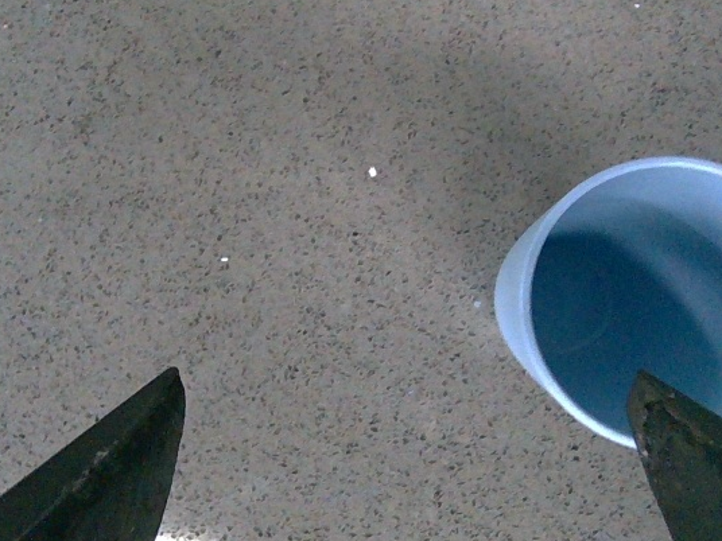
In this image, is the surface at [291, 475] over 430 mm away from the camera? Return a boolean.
False
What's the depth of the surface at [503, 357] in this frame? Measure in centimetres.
~24.7 cm.
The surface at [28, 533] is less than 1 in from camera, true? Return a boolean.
False
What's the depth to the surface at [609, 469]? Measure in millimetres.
~239 mm.
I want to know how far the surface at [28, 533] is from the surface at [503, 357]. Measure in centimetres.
~21.4 cm.
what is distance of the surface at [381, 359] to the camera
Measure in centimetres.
~25.0 cm.
